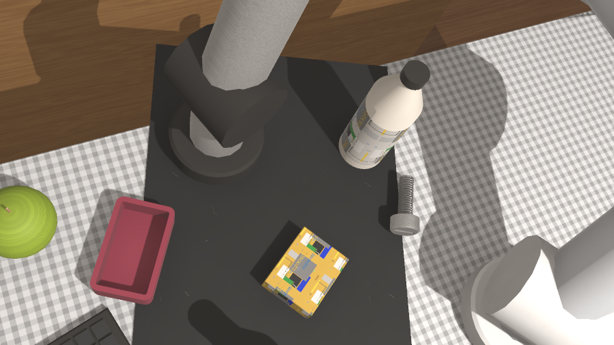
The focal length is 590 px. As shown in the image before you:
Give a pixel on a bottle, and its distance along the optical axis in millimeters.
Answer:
(384, 116), 671 millimeters

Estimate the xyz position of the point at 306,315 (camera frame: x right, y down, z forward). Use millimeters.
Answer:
(0, 169, 697)

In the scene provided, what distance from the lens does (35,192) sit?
641 mm

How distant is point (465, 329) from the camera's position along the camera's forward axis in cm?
74.6

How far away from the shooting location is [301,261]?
706 mm

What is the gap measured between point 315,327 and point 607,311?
0.322 metres

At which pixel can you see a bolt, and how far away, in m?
[405,209], 0.763 m

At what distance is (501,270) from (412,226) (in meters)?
0.119

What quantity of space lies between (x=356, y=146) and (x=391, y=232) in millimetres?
125

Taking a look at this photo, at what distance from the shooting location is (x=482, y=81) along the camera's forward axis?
2.969ft

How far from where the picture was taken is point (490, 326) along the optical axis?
0.723 m

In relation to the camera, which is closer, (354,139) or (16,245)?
(16,245)

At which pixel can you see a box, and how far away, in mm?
(305,272), 702 mm

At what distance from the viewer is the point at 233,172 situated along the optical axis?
0.723m

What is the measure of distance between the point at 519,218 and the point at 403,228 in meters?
0.194

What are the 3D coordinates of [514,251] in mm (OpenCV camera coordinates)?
(254, 97, 719)

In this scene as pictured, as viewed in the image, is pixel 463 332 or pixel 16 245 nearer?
pixel 16 245

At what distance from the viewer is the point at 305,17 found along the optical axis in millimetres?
1315

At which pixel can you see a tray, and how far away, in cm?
[133, 250], 69.3 cm

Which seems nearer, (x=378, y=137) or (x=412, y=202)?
(x=378, y=137)

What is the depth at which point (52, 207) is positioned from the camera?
25.64 inches
